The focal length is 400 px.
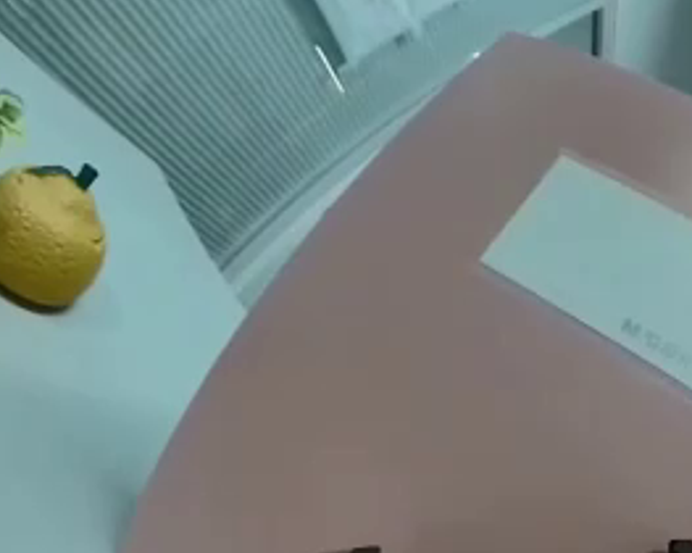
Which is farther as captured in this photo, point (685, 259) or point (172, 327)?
point (172, 327)

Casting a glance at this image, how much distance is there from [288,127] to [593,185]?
1.204 metres

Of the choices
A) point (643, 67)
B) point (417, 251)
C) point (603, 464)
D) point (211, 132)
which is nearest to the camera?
point (603, 464)

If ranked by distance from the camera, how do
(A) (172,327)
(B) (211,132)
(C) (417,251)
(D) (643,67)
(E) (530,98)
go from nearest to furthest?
(C) (417,251) < (E) (530,98) < (A) (172,327) < (B) (211,132) < (D) (643,67)

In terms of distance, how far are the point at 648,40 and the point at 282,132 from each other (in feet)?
5.924

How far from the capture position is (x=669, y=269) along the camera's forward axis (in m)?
0.094

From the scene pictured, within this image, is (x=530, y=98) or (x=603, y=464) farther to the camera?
(x=530, y=98)

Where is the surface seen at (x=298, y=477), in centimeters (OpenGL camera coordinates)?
(-1.7, -5.6, -11.1)

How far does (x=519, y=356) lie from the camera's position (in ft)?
0.356

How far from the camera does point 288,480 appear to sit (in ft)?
0.370

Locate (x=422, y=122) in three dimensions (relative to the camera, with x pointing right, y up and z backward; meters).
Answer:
(0.024, 0.056, -0.144)

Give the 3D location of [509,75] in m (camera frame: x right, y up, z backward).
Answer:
(0.062, 0.089, -0.157)

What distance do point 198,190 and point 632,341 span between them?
125.8 cm

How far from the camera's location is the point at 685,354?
0.081 metres

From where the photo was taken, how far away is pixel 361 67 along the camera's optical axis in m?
1.193

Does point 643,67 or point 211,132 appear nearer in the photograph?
point 211,132

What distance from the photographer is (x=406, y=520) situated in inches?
3.92

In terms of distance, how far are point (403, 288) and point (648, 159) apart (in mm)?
101

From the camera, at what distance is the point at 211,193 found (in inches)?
48.88

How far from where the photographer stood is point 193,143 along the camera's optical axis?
1129 millimetres

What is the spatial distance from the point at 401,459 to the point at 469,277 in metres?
0.057

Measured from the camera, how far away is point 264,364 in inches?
5.12

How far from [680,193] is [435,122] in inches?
3.58
